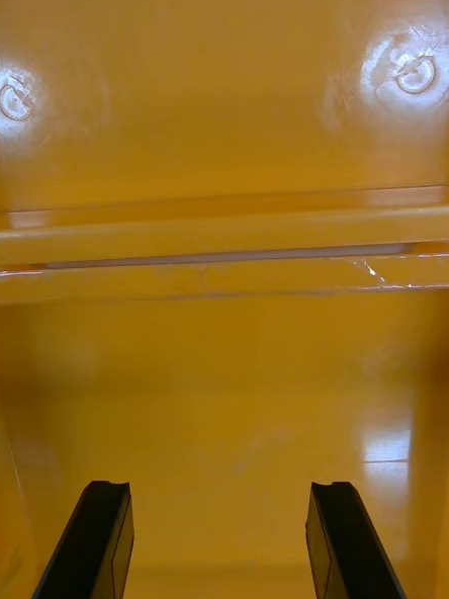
In this photo, of the spot at <3, 290> and the spot at <431, 53>, the more distant one is the spot at <431, 53>.
The scene depth at the spot at <53, 396> is 25.9 cm.
The spot at <165, 40> appears at a camera distance of 19.8 cm.
